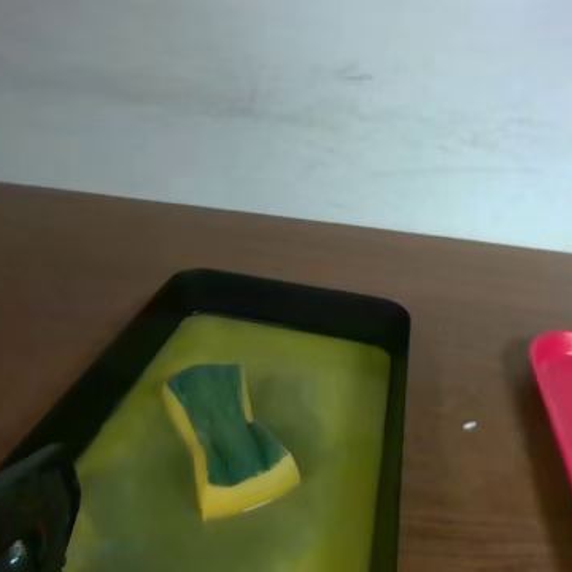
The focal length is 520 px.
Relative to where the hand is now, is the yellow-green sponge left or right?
left
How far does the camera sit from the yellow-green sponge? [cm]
26.7
